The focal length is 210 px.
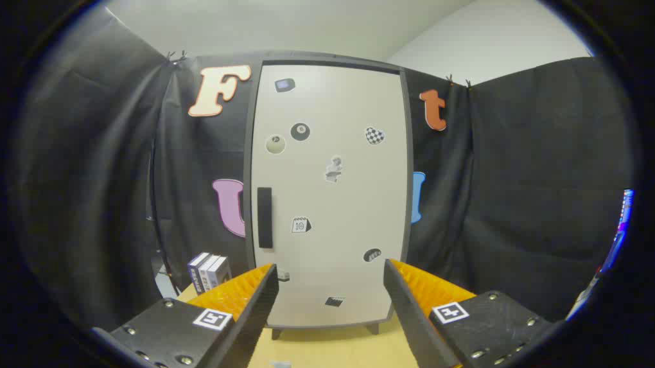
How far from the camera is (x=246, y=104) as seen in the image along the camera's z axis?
79.4 cm

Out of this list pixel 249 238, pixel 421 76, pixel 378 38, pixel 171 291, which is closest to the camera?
pixel 249 238

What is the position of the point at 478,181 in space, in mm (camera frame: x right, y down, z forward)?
(821, -15, 932)

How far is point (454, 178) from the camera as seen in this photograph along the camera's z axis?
37.60 inches

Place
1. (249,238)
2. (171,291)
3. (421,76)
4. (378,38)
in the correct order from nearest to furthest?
1. (249,238)
2. (171,291)
3. (421,76)
4. (378,38)

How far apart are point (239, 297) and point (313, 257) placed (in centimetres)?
32.8

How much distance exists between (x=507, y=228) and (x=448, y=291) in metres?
1.03

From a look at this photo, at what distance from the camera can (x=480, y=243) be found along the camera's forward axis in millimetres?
856

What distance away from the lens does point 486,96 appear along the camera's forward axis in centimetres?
84.6

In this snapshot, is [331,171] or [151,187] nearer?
[331,171]

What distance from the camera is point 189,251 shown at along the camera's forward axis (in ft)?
2.58

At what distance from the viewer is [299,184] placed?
1.300 feet

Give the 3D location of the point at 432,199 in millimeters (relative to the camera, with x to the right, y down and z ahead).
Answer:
(518, 88, 948)

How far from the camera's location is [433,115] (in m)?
0.93

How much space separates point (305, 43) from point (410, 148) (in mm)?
2194

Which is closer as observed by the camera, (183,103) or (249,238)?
(249,238)

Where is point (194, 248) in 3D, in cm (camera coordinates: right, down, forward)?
(-61.8, 34.5, 79.1)

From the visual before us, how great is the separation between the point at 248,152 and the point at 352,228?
0.875 ft

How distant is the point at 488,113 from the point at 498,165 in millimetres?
341

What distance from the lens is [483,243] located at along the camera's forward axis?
841 millimetres

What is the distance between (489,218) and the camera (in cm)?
83.2

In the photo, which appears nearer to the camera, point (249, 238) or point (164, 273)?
point (249, 238)

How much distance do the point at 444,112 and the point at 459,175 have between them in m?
0.39
